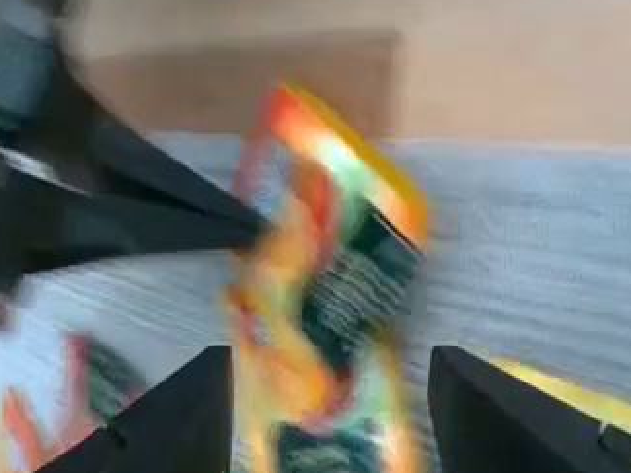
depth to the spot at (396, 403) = 16.2 cm.
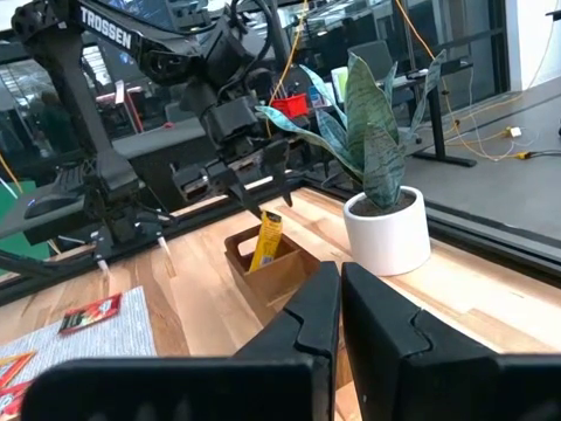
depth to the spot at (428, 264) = 42.1 cm.
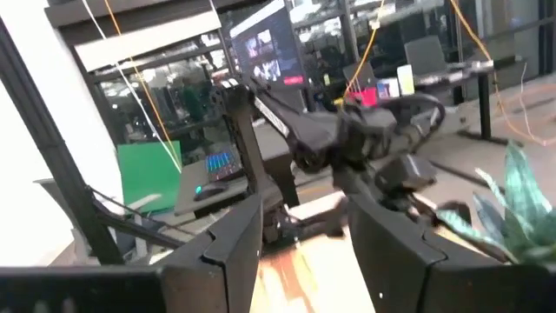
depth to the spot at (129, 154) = 328.2 cm.
